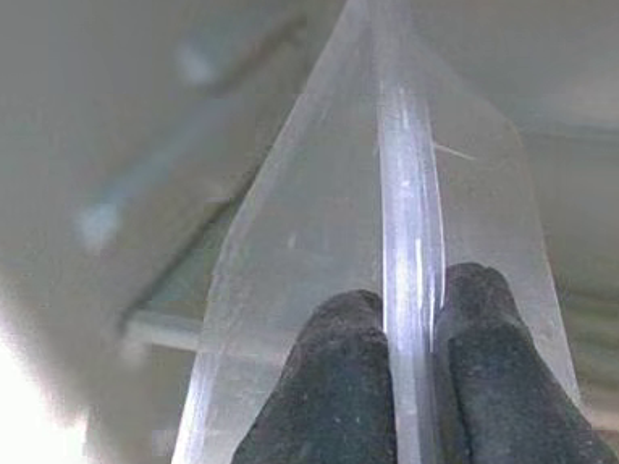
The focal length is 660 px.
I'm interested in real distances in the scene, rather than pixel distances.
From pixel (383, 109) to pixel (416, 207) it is 23 mm.
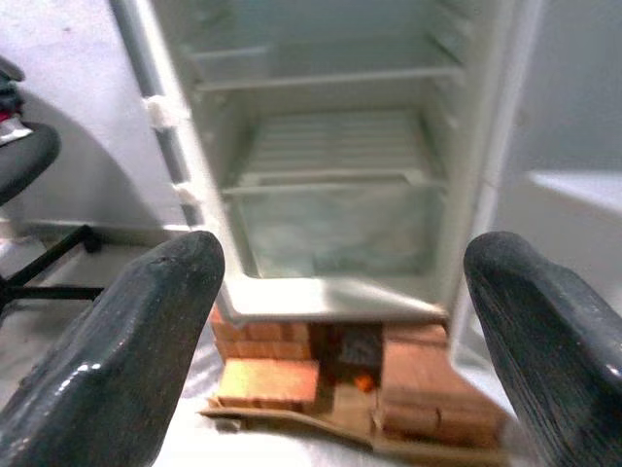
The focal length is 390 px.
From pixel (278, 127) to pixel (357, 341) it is 509 mm.
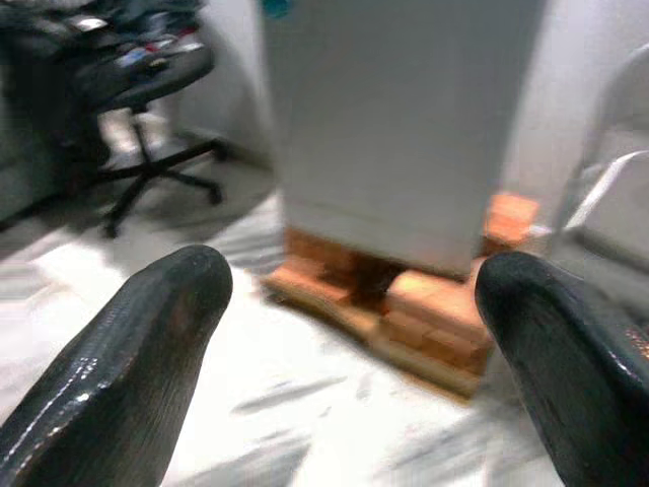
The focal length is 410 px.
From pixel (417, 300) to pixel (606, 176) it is 412 mm.
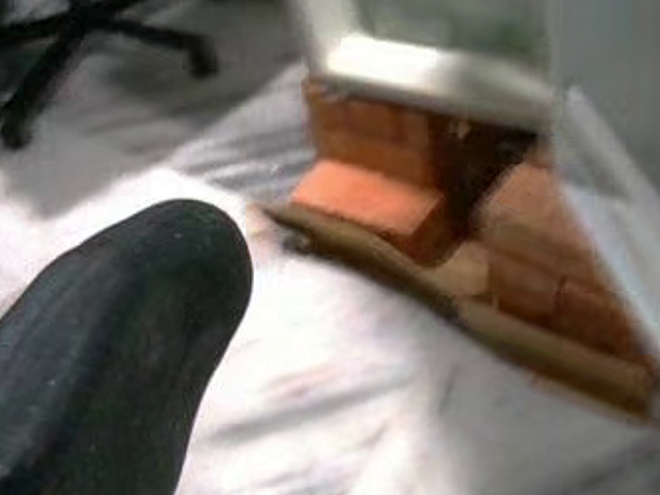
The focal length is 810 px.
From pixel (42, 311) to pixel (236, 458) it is 918 mm.
